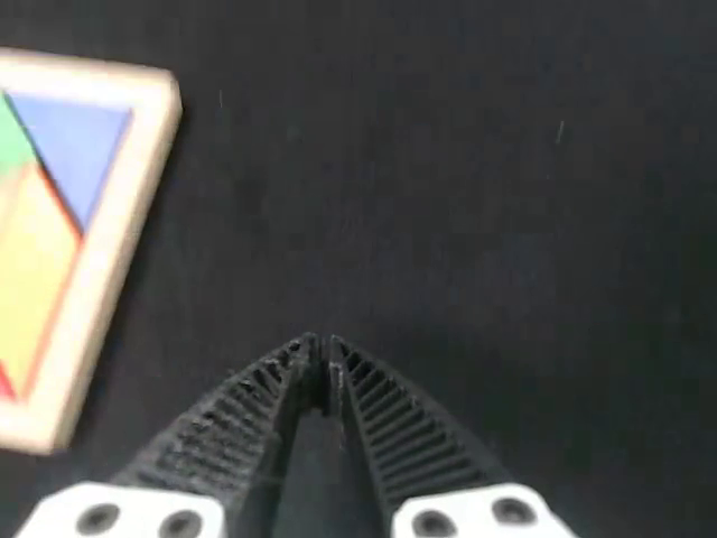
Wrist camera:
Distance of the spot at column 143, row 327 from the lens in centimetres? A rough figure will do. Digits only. 15
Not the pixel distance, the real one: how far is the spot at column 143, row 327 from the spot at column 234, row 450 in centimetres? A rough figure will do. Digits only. 8
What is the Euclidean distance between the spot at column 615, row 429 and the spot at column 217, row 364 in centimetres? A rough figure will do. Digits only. 11
